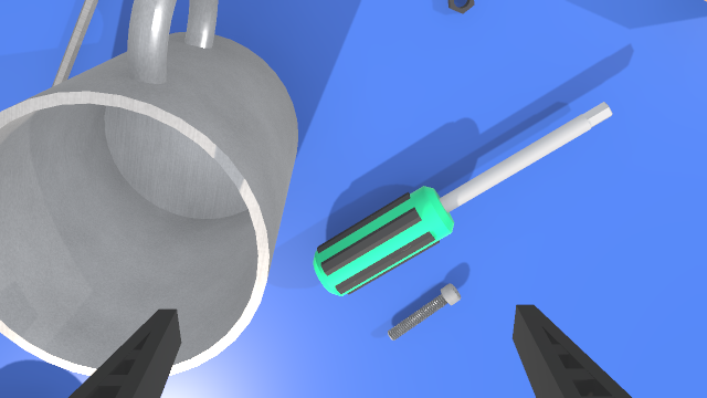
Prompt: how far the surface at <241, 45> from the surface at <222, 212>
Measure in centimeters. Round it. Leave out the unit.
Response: 8

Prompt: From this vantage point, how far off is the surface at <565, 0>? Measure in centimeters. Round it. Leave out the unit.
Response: 24

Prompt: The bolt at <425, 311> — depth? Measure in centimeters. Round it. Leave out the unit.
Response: 29

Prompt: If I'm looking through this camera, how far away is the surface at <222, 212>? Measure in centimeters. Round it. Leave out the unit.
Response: 27

